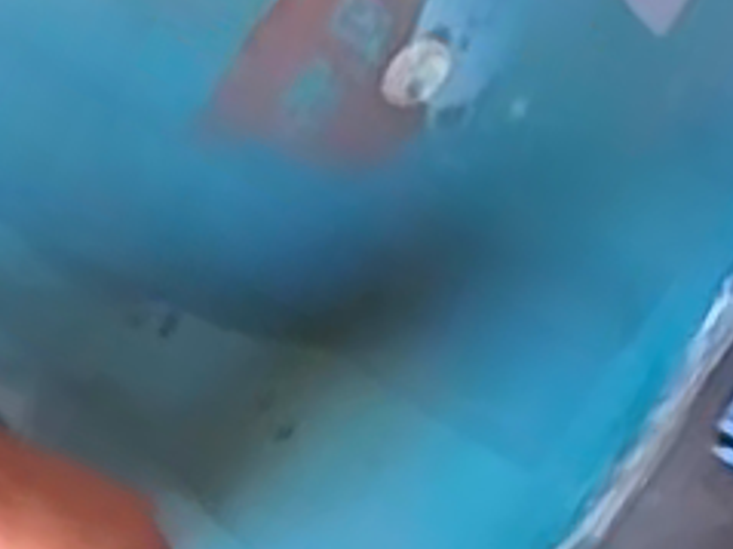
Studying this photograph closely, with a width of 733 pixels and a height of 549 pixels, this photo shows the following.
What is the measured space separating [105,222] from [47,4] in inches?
1.64

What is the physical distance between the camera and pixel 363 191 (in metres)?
0.370

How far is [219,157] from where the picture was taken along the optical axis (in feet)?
1.106

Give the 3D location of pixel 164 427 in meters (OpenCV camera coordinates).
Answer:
(-0.037, 0.028, 0.349)

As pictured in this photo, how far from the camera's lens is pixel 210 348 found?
1.155ft

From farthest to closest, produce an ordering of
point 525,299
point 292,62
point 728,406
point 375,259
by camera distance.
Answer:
point 728,406, point 525,299, point 375,259, point 292,62

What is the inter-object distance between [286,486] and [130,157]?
0.091 m

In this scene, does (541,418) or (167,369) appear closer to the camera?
(167,369)

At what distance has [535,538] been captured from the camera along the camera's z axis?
0.466 meters

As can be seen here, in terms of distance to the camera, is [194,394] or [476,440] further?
[476,440]

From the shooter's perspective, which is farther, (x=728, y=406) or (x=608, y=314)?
(x=728, y=406)

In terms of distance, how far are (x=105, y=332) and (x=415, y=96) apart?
81mm

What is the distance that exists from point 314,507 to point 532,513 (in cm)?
8.8

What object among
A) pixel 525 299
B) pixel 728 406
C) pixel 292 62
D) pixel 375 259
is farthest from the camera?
pixel 728 406

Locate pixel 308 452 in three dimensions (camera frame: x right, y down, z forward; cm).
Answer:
(-1.2, 3.7, 38.5)

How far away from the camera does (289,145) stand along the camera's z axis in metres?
0.349

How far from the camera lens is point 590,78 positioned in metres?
0.406

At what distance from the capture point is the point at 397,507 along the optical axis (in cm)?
41.6

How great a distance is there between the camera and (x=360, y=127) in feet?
1.181

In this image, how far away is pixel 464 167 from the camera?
388 mm

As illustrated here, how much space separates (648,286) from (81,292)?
184 mm

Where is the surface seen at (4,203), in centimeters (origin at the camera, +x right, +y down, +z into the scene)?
(-5.8, -1.1, 30.5)

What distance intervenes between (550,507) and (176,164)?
0.176 meters
